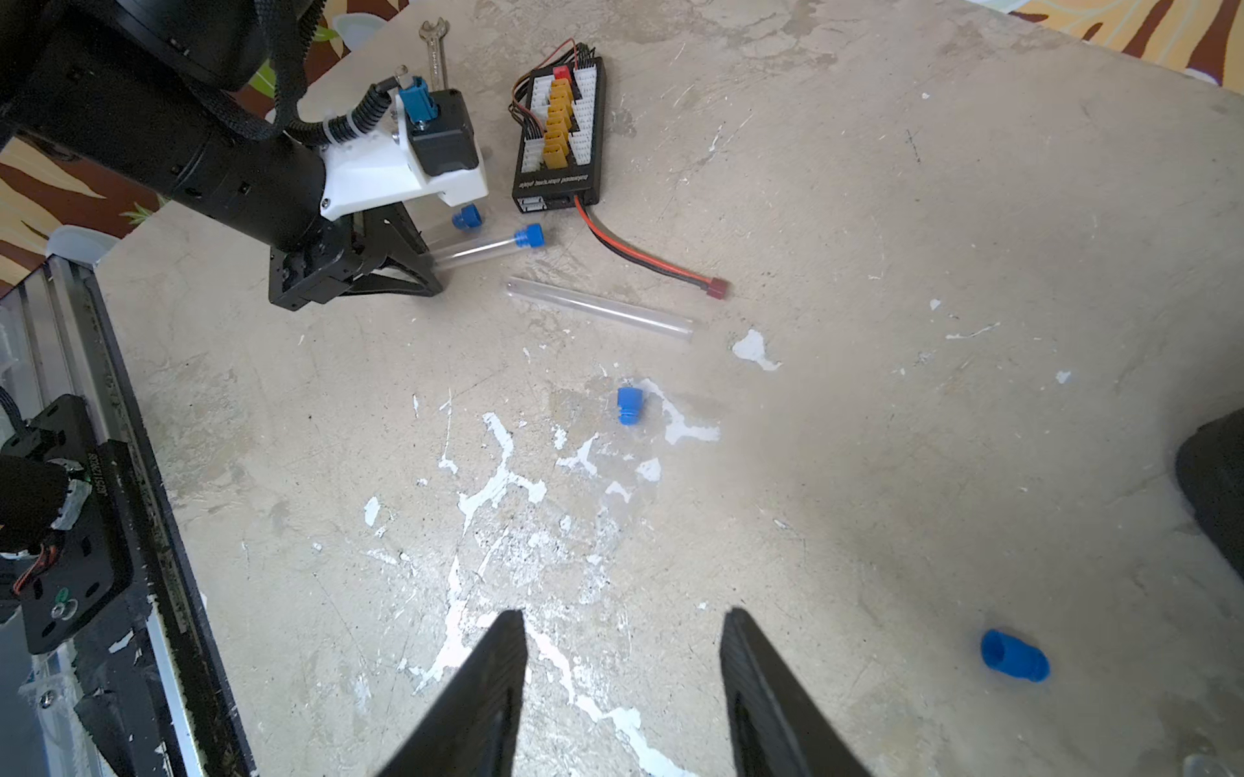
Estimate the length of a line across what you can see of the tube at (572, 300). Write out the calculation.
Actual span: about 14.4 cm
Opposite edges: (506, 284), (692, 330)
Span in pixels = sqrt((692 - 506)^2 + (330 - 284)^2) = 192 px
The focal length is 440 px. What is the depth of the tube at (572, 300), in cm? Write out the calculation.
Distance = focal length * actual span / span in pixels = 440 * 14.4 / 192 = 33.0 cm
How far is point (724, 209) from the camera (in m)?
0.321
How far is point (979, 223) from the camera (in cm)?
27.8
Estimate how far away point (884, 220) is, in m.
0.292
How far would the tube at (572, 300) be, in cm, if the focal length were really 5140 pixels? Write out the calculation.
Distance = focal length * actual span / span in pixels = 5140 * 14.4 / 192 = 385.5 cm
